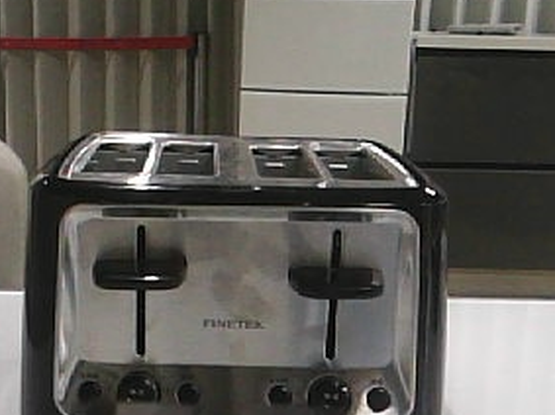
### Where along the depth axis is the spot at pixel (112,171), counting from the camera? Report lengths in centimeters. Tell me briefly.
Approximately 61.9 cm.

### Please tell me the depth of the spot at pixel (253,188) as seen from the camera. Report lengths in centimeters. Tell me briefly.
Looks like 57.4 cm.

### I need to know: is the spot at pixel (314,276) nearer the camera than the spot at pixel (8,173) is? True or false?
true

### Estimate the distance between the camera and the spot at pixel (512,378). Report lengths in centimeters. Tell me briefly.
Close to 76.1 cm.

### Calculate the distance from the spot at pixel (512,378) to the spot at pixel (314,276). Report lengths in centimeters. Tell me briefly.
They're about 26.6 cm apart.

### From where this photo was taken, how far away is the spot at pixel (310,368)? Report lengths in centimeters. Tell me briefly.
Estimated at 58.4 cm.

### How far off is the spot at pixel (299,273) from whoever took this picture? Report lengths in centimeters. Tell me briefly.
That's 57.2 cm.

